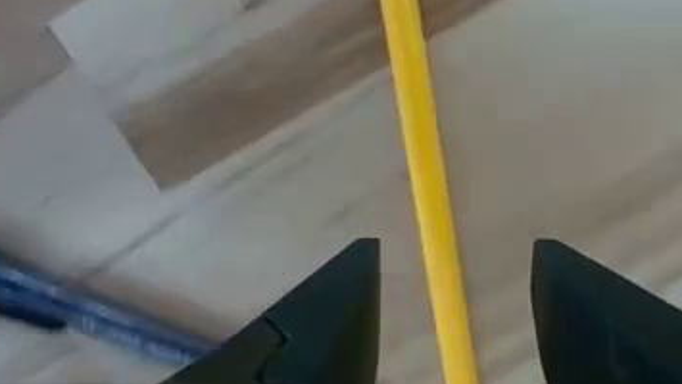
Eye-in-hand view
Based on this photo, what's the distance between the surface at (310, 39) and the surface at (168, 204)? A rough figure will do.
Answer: 50 millimeters
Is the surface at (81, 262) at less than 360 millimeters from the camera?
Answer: Yes.
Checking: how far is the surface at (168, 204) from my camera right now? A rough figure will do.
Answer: 147 millimeters from the camera.
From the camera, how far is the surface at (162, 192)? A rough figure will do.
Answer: I'd estimate 147 millimeters.
